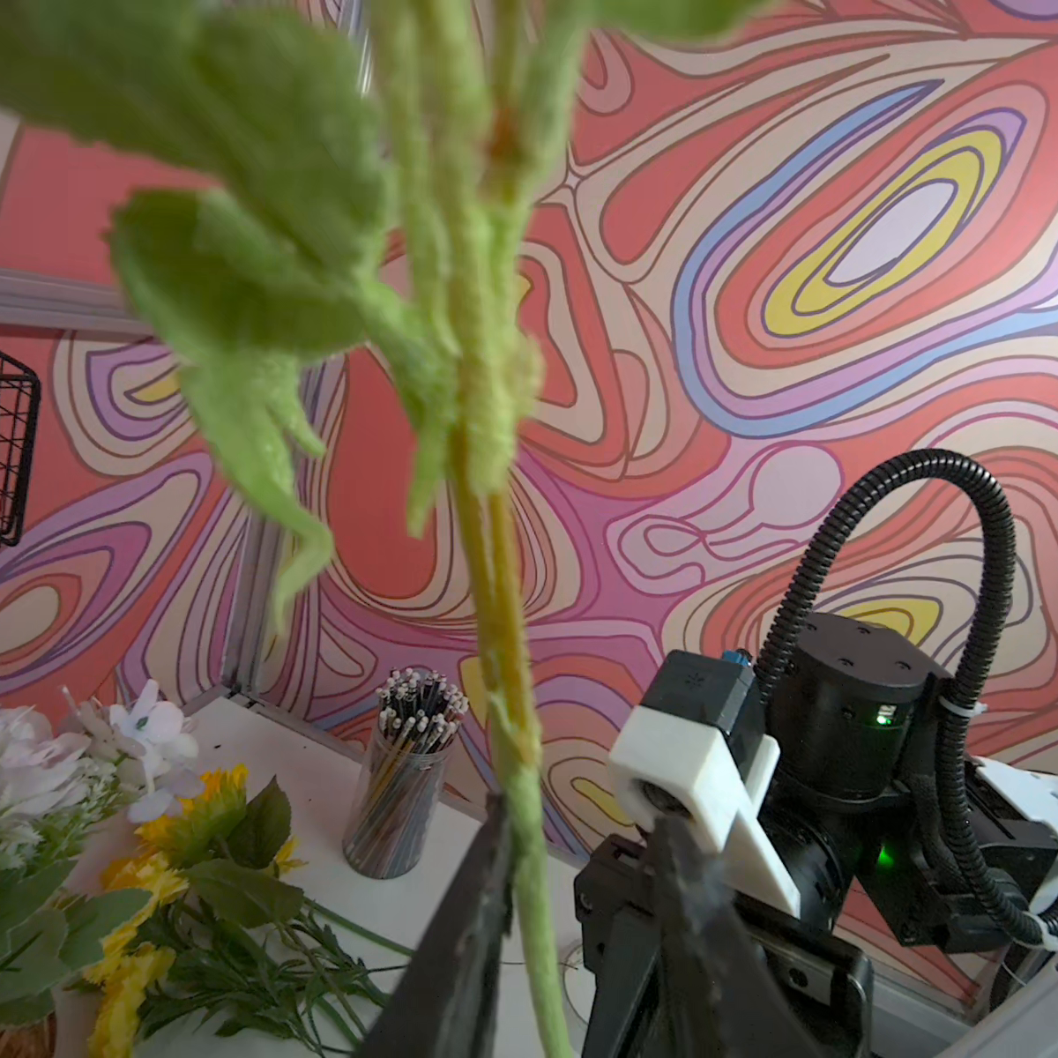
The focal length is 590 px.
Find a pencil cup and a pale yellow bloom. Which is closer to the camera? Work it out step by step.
Pencil cup: at (402, 777), depth ≈ 58.1 cm
Pale yellow bloom: at (144, 967), depth ≈ 43.5 cm
Depths: 43.5 < 58.1
Closer to the camera: pale yellow bloom
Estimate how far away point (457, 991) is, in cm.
6.6
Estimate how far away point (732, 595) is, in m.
0.66
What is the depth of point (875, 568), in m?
0.62
